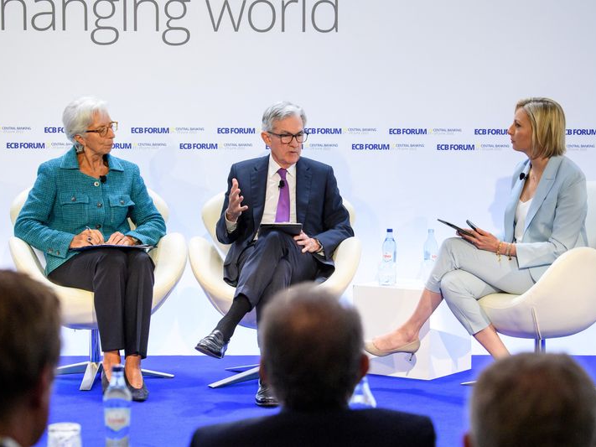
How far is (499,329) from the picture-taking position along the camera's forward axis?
831 centimetres

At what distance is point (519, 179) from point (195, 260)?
177cm

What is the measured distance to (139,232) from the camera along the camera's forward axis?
8.91 m

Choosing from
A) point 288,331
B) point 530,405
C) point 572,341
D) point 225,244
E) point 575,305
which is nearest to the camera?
point 530,405

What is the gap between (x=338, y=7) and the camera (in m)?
10.7

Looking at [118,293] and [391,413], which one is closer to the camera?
[391,413]

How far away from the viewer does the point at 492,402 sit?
2283 mm

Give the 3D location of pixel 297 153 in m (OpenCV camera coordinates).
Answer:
(0.00, -0.37, 9.04)

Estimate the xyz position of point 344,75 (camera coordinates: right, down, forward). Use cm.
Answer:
(29, -93, 1075)

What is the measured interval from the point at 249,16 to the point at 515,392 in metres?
8.51

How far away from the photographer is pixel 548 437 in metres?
2.24

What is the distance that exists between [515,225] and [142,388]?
217 centimetres

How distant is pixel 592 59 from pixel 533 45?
1.29ft

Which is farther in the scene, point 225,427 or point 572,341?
point 572,341

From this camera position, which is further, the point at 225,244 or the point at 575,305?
the point at 225,244

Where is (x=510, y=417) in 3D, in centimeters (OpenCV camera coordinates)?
(28, 26, 226)

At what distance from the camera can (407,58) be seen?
10.8 meters

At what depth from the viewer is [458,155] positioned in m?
10.9

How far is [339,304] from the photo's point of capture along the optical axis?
3003mm

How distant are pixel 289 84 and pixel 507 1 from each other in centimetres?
148

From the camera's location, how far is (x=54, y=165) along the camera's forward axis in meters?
8.91

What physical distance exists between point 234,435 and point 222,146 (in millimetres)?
7901

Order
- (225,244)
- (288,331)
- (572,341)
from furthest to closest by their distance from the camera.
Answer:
(572,341) → (225,244) → (288,331)
